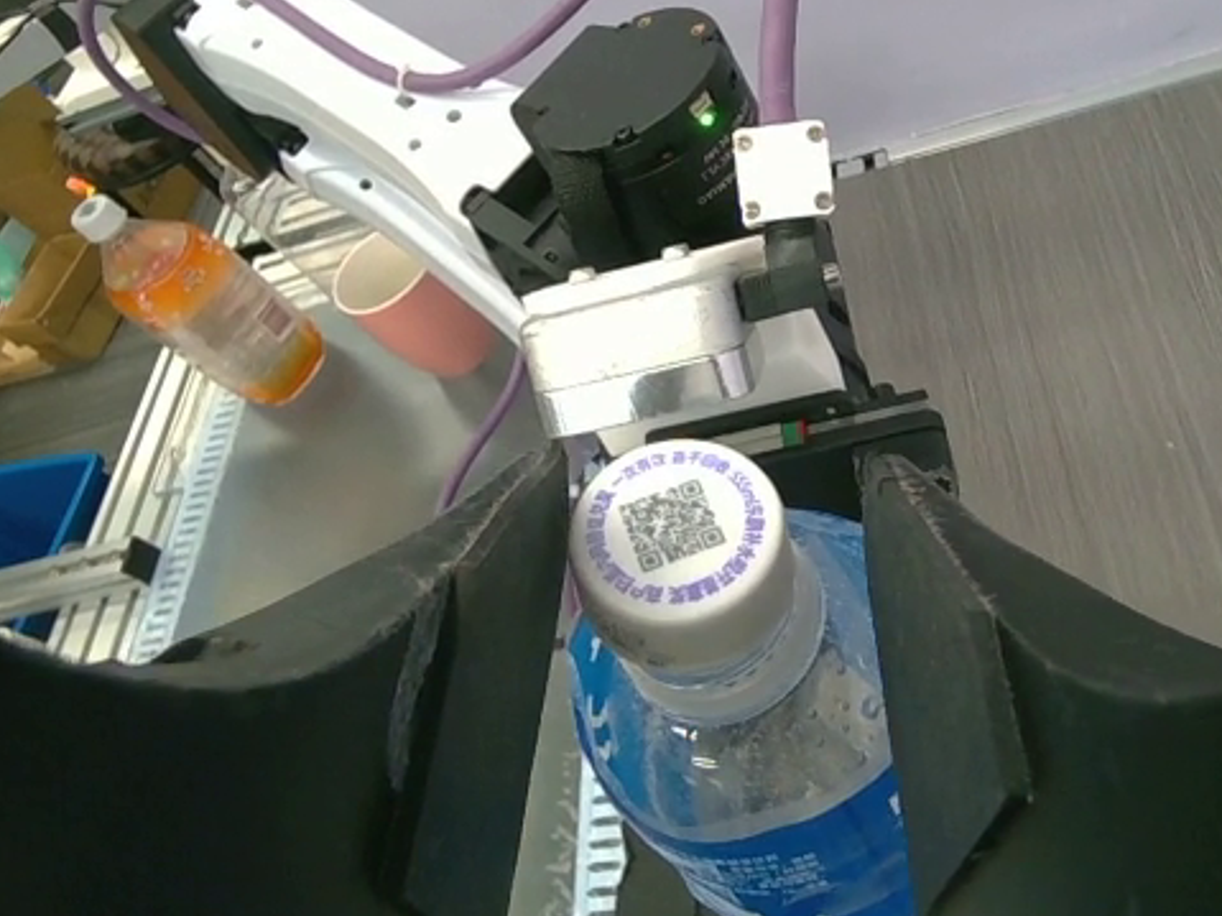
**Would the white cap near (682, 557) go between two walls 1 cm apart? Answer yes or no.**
no

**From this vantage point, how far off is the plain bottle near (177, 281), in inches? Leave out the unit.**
28.0

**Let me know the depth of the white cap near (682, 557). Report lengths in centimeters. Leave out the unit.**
12.5

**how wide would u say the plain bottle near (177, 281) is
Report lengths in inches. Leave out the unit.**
3.2

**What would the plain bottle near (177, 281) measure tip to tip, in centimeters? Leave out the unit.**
20.4

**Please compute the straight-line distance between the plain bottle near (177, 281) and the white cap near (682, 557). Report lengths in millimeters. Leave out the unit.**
706

